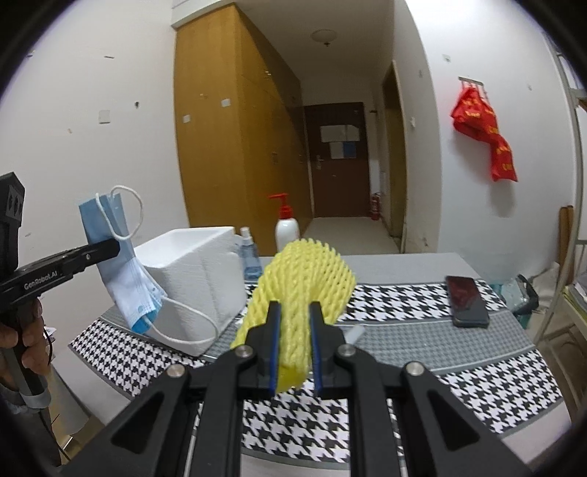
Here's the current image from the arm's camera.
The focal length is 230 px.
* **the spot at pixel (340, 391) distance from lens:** 6.3 cm.
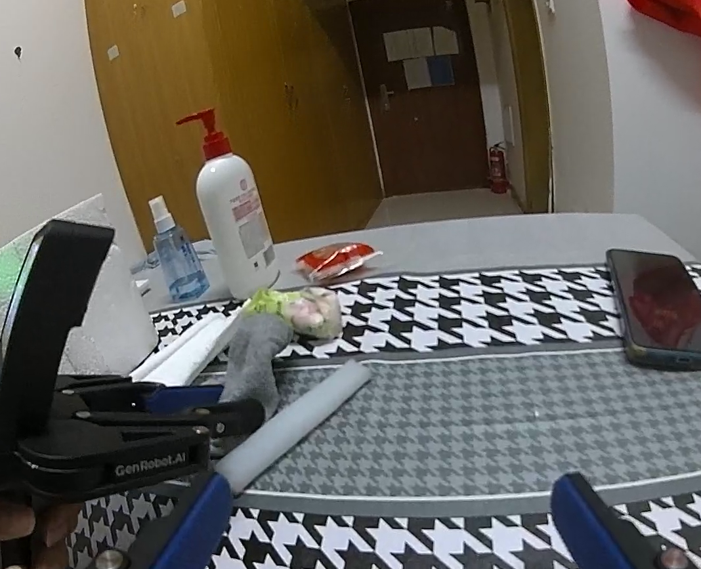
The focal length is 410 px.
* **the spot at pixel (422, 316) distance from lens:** 29.8 cm.
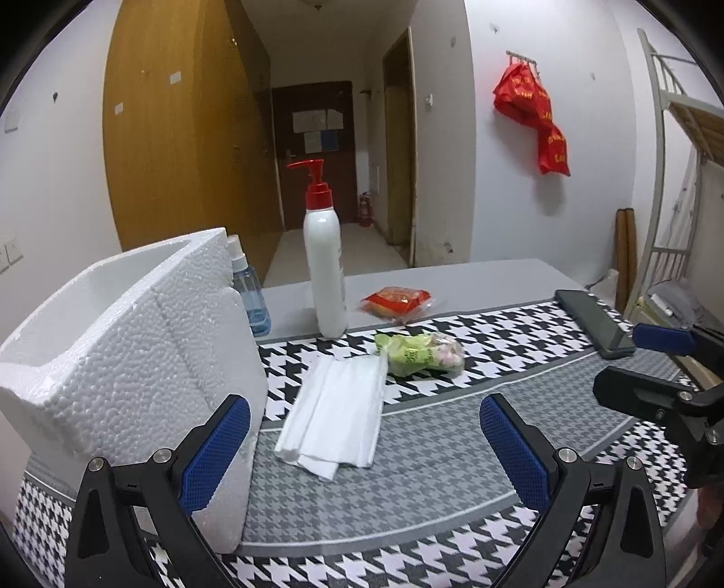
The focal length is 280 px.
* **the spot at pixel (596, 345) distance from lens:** 26.6 cm.
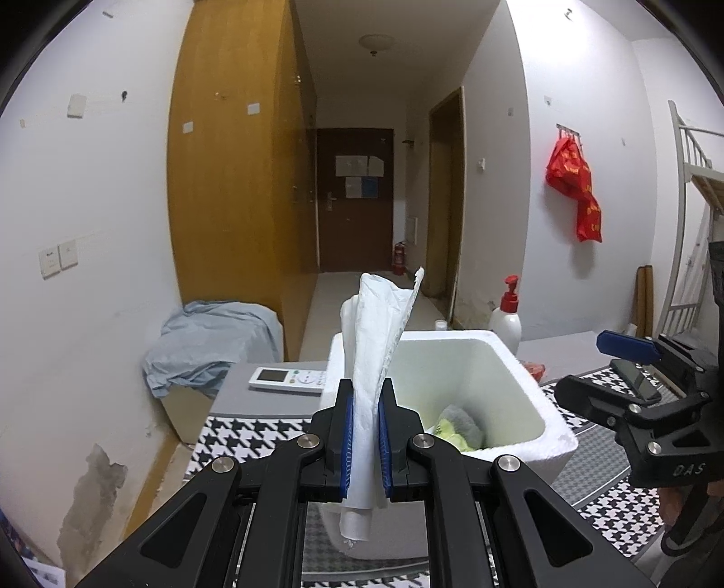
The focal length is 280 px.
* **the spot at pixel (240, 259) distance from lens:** 126.2 cm.
